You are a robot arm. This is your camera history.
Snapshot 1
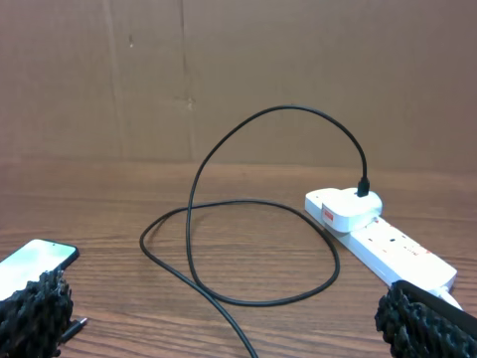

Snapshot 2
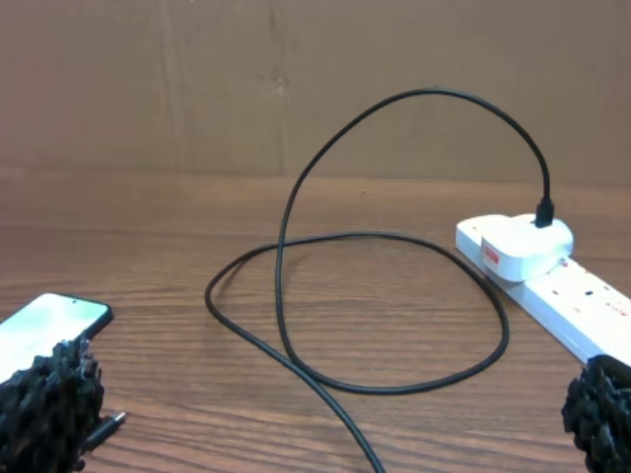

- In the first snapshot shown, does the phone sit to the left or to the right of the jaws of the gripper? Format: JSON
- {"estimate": "left"}
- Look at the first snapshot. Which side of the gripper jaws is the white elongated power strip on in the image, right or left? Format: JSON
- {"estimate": "right"}
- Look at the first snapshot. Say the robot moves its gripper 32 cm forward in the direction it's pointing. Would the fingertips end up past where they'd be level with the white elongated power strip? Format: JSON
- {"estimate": true}
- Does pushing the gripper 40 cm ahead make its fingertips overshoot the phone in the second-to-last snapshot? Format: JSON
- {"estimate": true}
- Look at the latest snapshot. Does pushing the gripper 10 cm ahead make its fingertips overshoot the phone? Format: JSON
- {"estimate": false}
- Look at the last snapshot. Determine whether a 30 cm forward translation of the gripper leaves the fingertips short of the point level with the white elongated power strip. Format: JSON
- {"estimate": false}
